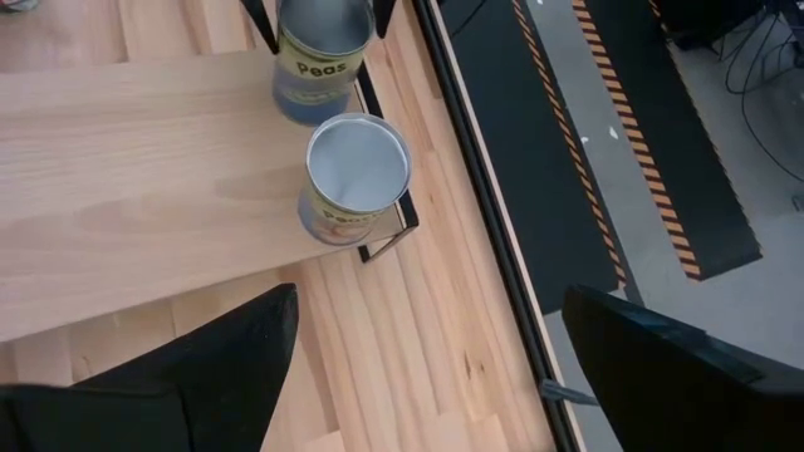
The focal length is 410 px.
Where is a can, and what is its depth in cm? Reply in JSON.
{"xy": [358, 156], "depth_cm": 26.0}
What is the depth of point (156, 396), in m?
0.053
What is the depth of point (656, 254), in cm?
170.7
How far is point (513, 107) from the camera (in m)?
1.687
